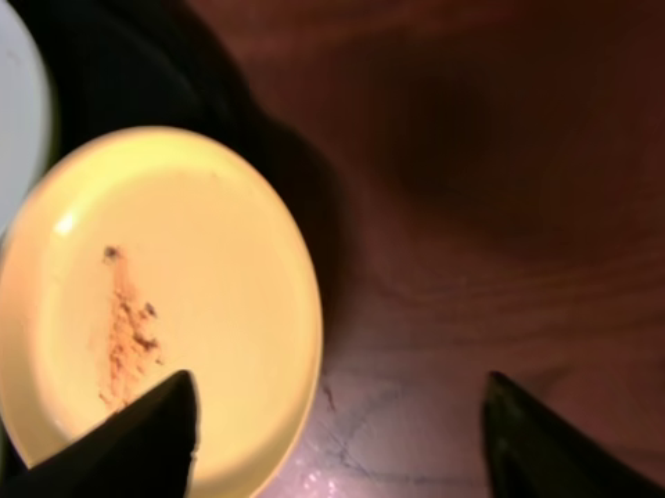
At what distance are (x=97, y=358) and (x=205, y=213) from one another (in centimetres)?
9.5

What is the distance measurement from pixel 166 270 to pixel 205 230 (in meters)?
0.029

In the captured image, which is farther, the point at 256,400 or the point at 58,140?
the point at 58,140

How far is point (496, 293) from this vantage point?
222 mm

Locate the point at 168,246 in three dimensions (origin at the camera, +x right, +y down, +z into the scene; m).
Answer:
(-0.084, -0.001, 0.230)

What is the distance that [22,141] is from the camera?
25.5 centimetres

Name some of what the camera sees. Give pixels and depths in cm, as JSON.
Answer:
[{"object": "yellow plate", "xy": [151, 305], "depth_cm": 22.9}]

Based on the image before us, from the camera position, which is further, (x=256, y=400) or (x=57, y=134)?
(x=57, y=134)

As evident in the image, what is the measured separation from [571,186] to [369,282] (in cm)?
11.1

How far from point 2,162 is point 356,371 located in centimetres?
23.3

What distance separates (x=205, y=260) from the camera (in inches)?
8.84

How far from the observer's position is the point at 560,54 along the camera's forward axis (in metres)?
0.225

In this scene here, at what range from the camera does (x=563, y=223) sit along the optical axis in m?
0.220

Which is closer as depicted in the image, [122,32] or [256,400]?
[256,400]

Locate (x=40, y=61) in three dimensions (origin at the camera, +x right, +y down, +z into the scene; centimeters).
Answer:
(-15.4, -9.9, 23.6)

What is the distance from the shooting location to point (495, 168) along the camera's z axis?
22.6 cm

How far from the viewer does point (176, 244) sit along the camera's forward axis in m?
0.229

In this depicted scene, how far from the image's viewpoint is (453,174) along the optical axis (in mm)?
228
